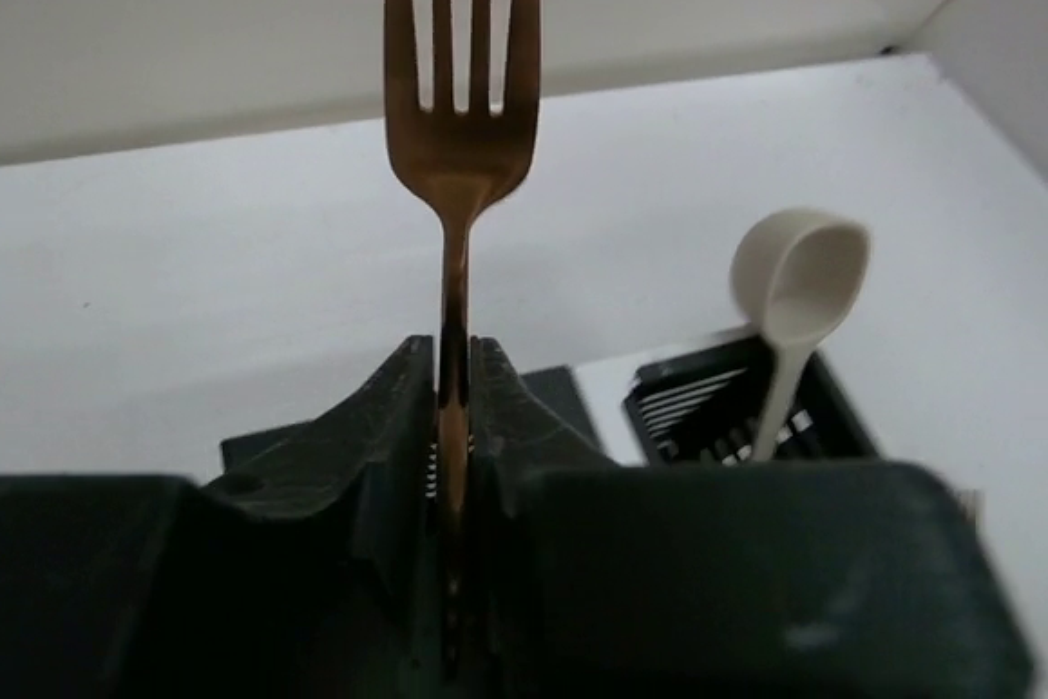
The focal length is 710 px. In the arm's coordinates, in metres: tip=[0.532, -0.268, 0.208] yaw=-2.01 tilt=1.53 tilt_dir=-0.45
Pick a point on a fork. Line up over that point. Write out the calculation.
Fork: pixel (458, 160)
Going straight down, the gripper lands at: (348, 571)
Gap right in the picture ≈ -0.005 m (as if seen from straight overhead; perspective puts the point's pixel right of the landing spot)
Gap up in the picture ≈ 0.024 m
Picture right, in the arm's axes = (cos(yaw), sin(yaw)) = (cos(-2.01), sin(-2.01)) = (-0.425, -0.905)
Picture up, in the arm's axes = (-sin(yaw), cos(yaw)) = (0.905, -0.425)
Move = gap right × picture right + gap up × picture up = -0.005 × (-0.425, -0.905) + 0.024 × (0.905, -0.425) = (0.024, -0.006) m
Target = tip + move = (0.532, -0.268) + (0.024, -0.006) = (0.556, -0.274) m
Distance to move = √(0.024² + (-0.006)²) = 0.025 m
Lined up before moving (within 0.02 m)? 0.025 ≥ 0.02, so no
